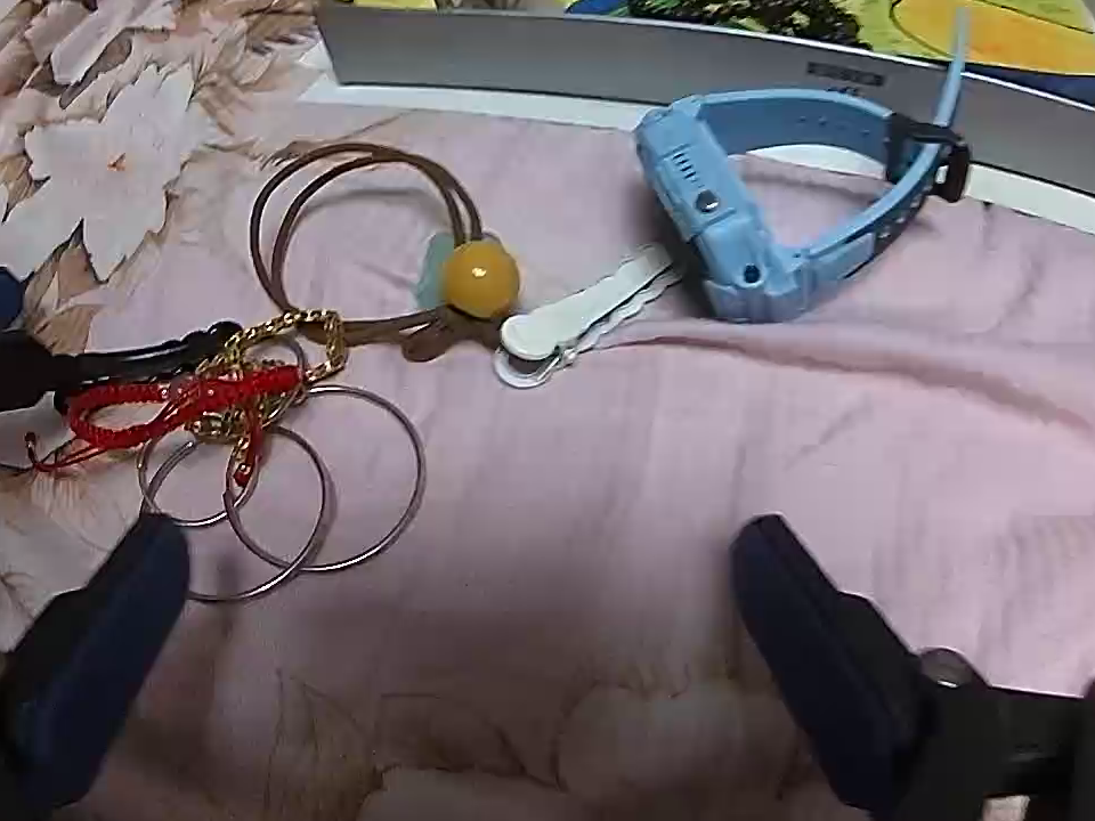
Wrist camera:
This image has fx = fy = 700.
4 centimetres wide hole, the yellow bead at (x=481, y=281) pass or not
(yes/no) yes
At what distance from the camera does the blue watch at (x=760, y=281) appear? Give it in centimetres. 13.5 centimetres
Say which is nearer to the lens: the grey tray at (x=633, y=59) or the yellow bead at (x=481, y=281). the yellow bead
